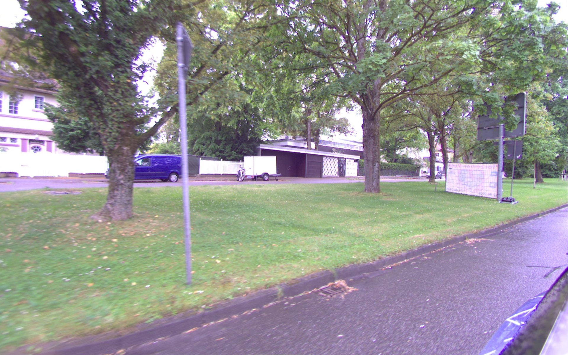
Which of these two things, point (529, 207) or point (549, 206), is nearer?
point (529, 207)

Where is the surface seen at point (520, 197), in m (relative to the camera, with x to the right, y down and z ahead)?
(12.91, 1.21, 15.78)

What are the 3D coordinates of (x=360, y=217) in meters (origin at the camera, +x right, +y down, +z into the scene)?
(2.40, 1.26, 8.81)

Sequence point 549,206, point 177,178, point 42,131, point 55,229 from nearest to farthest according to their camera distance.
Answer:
point 55,229 < point 549,206 < point 177,178 < point 42,131

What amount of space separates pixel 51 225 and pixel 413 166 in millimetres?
59664

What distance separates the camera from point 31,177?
18.8m

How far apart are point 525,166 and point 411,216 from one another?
51.8m

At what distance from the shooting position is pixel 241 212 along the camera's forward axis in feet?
27.9

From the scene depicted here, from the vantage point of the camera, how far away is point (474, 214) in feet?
33.1

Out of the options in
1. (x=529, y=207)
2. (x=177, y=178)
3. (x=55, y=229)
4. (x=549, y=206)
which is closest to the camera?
(x=55, y=229)

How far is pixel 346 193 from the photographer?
13.6 metres

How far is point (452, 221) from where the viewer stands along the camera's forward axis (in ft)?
29.0

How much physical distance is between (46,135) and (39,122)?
1.07m

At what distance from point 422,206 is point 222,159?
2091 centimetres

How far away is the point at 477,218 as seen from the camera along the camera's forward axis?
30.8 ft

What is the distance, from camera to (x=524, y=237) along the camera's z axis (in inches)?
289

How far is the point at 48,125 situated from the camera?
81.4 feet

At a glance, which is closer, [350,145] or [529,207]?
[529,207]

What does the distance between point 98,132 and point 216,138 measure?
2389 centimetres

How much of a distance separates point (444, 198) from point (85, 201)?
1465cm

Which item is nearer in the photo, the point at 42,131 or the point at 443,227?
the point at 443,227

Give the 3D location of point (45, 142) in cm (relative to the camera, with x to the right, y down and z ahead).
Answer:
(-1963, -256, 2457)

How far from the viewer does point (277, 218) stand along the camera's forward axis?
7801mm
